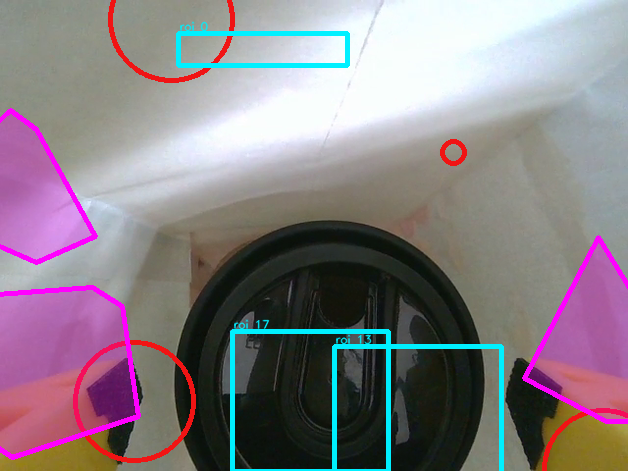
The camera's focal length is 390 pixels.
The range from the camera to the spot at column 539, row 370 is 81 millimeters.
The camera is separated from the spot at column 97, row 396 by 78 millimeters.
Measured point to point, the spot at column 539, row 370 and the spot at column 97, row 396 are 93 millimeters apart.
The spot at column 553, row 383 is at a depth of 76 millimeters.
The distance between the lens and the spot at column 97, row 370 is 85 millimeters.
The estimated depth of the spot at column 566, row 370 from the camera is 82 millimeters.
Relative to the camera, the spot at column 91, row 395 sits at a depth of 77 millimeters.
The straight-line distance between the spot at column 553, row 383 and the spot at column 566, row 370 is 9 millimeters.
